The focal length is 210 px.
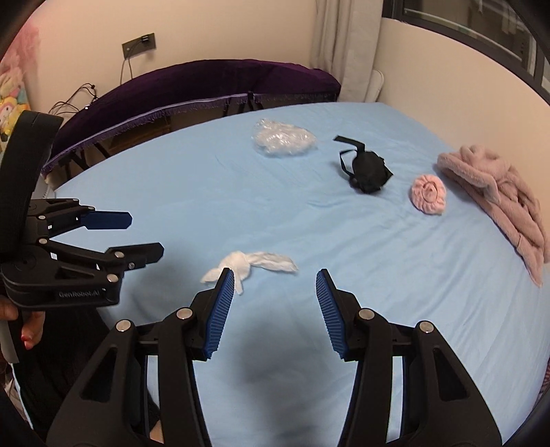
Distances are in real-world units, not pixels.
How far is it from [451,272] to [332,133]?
0.481 m

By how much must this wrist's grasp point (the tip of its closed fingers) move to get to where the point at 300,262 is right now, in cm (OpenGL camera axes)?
(3.7, -2.6, -18.2)

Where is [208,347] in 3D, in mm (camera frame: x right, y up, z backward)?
(-26, -49, -68)

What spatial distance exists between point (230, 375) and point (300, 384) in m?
0.088

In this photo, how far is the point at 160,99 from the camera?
0.636 meters

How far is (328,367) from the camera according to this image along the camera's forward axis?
8.43 inches

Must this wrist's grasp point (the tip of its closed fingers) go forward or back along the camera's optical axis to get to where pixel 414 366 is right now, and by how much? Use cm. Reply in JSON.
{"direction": "back", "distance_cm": 7.7}

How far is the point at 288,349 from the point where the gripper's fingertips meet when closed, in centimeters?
16.4

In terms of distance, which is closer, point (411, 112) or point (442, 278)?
point (442, 278)

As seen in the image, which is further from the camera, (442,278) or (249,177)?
(249,177)

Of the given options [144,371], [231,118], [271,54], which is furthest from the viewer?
[271,54]

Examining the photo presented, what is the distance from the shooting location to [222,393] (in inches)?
7.55

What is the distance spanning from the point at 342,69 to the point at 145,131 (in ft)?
3.248

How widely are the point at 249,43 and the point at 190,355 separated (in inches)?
48.87

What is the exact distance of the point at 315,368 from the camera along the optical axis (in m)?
0.214

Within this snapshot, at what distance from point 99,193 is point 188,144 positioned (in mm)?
287

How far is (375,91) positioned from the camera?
84.3 centimetres

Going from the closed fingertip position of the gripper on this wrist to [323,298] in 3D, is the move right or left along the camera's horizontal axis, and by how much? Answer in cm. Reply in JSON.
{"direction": "right", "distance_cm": 2.5}

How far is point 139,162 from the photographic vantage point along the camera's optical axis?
0.487 m

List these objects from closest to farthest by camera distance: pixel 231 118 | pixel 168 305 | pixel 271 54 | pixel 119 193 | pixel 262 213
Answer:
pixel 168 305 < pixel 262 213 < pixel 119 193 < pixel 231 118 < pixel 271 54

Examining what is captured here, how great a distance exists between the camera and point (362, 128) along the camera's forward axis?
605 mm

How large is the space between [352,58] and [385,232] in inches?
35.28

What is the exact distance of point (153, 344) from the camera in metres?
0.062

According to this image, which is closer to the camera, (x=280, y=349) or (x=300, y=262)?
(x=280, y=349)

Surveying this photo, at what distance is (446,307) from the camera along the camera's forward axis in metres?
0.245

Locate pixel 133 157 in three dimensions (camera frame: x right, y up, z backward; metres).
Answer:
(-0.422, 0.189, -0.508)

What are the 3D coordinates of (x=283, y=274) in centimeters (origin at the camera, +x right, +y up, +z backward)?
(1.2, -7.8, -30.0)
